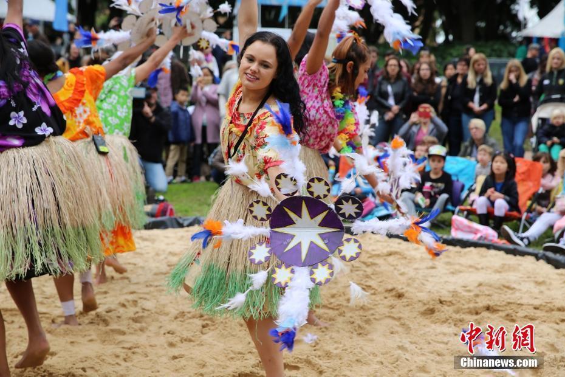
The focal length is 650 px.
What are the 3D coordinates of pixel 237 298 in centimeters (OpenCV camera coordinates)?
(-18, 44, 257)

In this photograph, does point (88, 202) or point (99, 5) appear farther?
point (99, 5)

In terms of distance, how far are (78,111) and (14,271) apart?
4.93ft

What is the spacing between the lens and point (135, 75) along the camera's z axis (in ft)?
15.3

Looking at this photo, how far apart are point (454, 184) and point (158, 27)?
13.2ft

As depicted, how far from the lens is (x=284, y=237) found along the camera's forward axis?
251cm

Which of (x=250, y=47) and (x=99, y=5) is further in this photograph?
(x=99, y=5)

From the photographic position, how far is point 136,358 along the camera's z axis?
142 inches

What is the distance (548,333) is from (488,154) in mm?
4035

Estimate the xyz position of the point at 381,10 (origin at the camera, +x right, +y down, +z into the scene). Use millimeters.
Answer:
(523, -936, 3404)

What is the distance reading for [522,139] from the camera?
9203 millimetres

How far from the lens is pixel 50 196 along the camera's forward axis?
3051 mm

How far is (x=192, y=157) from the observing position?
10188mm

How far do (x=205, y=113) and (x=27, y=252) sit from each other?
7.06 m

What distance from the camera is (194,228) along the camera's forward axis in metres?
6.79

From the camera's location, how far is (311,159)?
395cm

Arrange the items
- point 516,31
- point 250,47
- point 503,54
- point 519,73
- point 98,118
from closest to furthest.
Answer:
point 250,47
point 98,118
point 519,73
point 503,54
point 516,31

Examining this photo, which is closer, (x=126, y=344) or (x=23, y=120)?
(x=23, y=120)

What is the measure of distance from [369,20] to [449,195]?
1424 cm

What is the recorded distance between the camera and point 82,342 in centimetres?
387

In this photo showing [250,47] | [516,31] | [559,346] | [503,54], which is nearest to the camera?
[250,47]

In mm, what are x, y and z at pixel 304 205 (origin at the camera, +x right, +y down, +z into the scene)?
(85, 64, 2475)

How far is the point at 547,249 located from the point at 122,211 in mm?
3648
